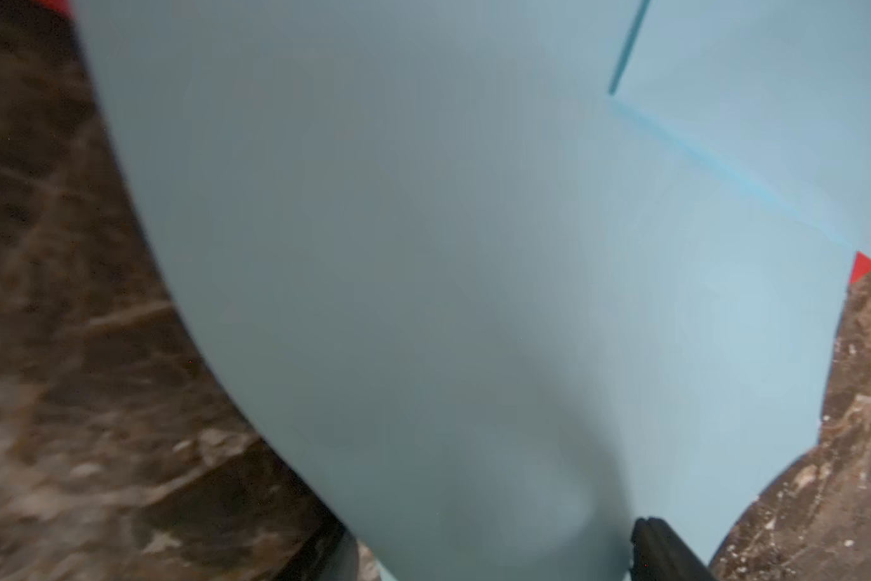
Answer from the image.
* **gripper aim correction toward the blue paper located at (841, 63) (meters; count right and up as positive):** (0.082, 0.089)
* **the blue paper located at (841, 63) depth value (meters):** 0.099
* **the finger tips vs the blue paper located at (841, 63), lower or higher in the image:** lower
